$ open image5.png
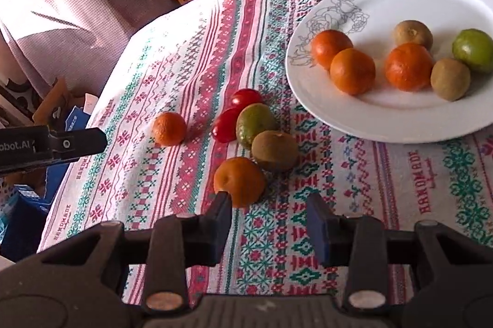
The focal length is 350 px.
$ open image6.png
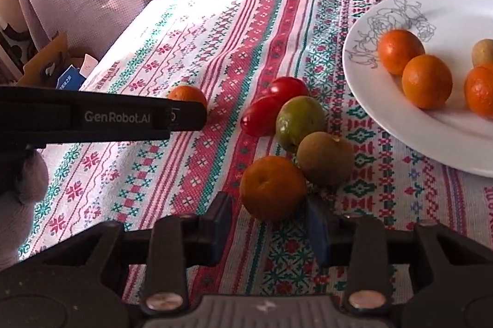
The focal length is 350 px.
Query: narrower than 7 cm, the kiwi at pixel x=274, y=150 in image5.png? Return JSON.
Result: {"estimate": true}
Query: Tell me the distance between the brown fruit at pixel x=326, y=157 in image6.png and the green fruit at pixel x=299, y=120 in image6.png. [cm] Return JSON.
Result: {"estimate_cm": 3.1}
